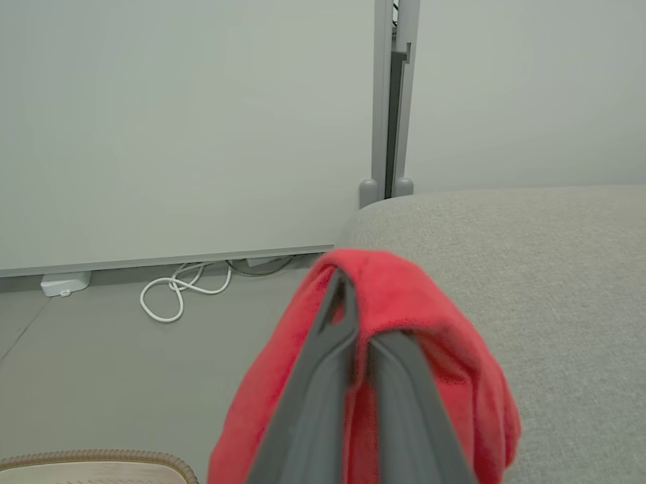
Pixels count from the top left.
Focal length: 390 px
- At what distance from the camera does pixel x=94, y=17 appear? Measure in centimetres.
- 62.3 cm
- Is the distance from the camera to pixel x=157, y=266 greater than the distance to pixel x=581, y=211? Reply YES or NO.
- YES
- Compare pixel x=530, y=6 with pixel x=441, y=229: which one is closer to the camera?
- pixel x=441, y=229
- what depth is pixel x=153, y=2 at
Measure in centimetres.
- 61.4 cm
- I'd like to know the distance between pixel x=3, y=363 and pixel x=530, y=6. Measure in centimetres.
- 115.2 cm
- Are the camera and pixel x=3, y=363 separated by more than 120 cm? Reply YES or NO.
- NO
